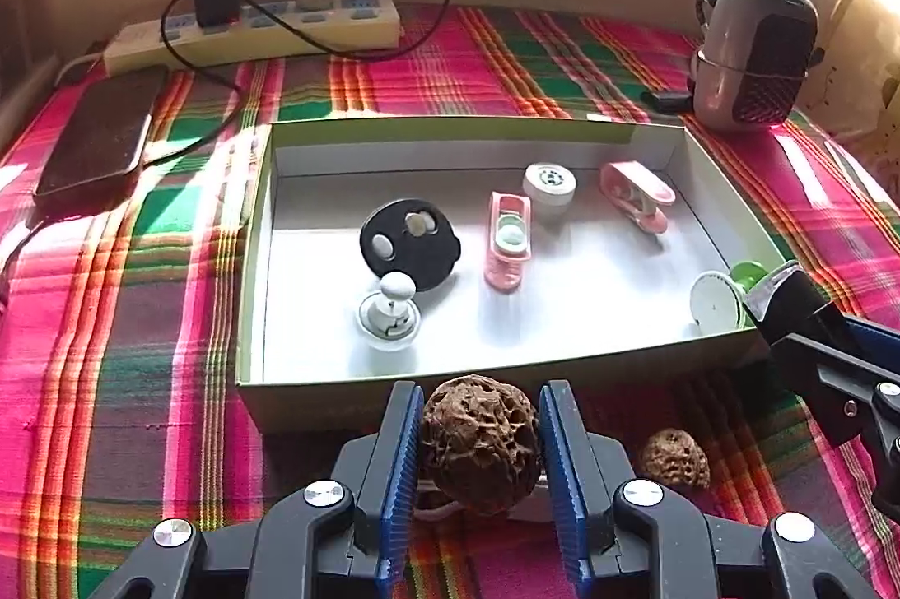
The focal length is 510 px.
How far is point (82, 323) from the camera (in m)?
0.177
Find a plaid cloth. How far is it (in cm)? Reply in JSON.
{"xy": [129, 355], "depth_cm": 17.2}
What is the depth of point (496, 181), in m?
0.275
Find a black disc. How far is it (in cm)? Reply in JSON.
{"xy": [426, 252], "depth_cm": 21.4}
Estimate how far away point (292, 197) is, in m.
0.244
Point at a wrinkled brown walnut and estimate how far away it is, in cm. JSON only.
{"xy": [477, 429], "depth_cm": 10.0}
